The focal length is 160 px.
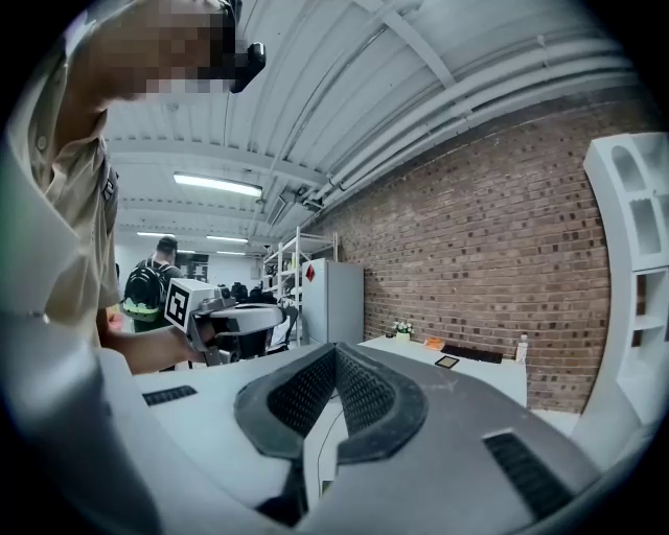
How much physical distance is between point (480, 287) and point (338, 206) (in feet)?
7.155

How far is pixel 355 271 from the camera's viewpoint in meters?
1.771

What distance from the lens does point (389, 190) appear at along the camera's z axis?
1633 mm

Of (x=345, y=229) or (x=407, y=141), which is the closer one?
(x=407, y=141)

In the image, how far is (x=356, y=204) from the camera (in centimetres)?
208.8

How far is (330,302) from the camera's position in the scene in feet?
5.023

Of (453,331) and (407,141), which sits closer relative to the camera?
(453,331)

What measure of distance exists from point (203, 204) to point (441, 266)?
4320 mm

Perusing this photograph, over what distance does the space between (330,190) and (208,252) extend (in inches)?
168.51

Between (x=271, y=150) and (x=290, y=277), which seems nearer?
(x=271, y=150)

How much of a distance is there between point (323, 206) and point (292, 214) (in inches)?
30.69

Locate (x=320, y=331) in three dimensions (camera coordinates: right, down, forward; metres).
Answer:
(-0.173, 0.672, 1.532)

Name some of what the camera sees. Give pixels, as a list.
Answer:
- white desk (477,374)

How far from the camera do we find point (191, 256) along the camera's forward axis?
3.801m

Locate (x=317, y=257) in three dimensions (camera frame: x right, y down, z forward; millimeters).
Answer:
(-382, -154, 2964)

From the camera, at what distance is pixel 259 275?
4667 mm

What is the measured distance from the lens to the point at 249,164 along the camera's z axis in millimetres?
1618

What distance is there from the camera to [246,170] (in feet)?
6.447
